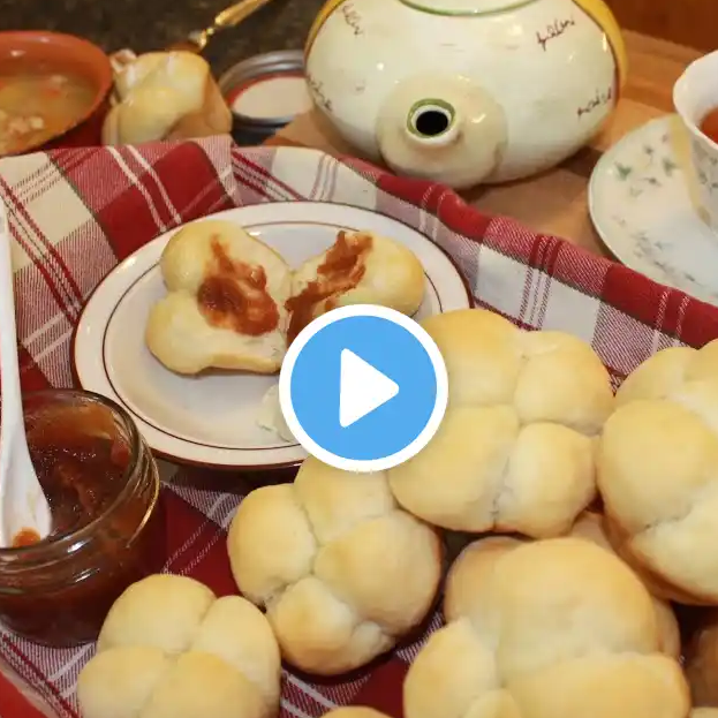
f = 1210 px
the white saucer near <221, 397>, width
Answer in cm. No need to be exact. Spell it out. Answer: fourteen centimetres
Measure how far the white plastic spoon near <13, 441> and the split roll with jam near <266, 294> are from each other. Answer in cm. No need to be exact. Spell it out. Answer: twelve centimetres
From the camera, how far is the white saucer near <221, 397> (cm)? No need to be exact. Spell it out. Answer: forty-nine centimetres
